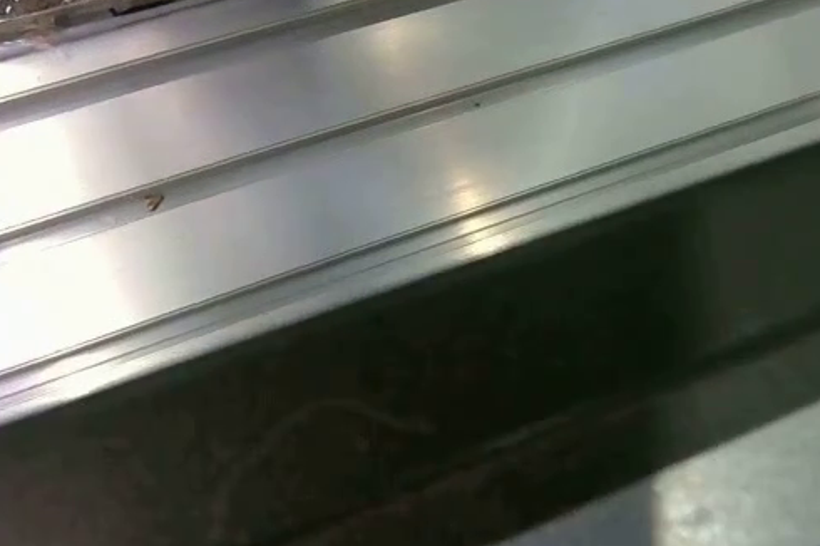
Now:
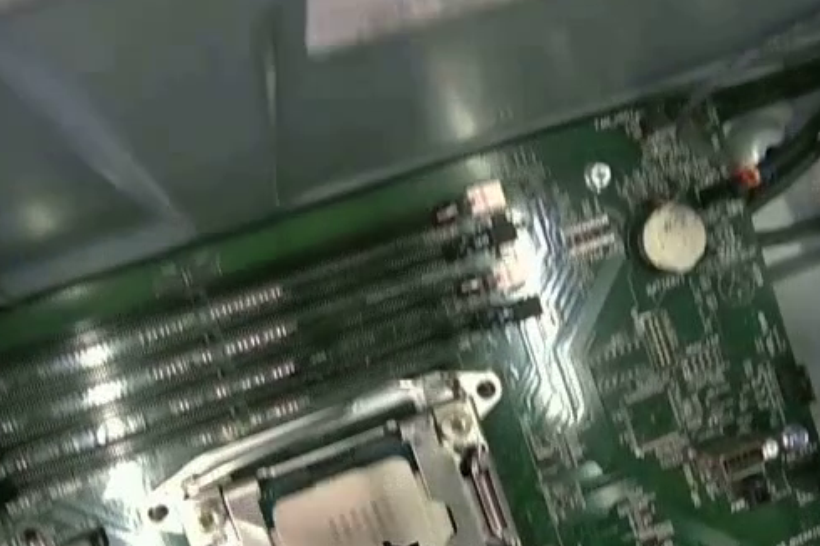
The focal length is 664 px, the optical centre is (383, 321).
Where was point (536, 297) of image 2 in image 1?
hidden
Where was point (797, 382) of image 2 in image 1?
out of view
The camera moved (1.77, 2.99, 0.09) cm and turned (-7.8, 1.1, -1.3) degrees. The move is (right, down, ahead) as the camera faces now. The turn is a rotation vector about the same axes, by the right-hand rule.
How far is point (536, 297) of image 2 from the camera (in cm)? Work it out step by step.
Same point in image 1: hidden, so can't triangulate
Depth by eye ≈ 18.9 cm
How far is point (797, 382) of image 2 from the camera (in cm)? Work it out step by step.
Same point in image 1: out of view, so can't triangulate
Depth by eye ≈ 20.0 cm
